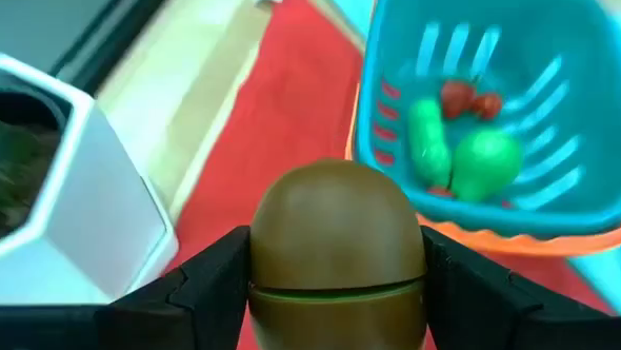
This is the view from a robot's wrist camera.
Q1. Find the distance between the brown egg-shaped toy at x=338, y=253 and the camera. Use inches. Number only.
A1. 3

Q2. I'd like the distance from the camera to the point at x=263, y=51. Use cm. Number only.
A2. 37

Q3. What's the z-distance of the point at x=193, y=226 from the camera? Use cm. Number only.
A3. 27

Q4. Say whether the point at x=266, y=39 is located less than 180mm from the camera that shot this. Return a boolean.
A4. False

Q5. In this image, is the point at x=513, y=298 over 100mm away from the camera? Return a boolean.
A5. False

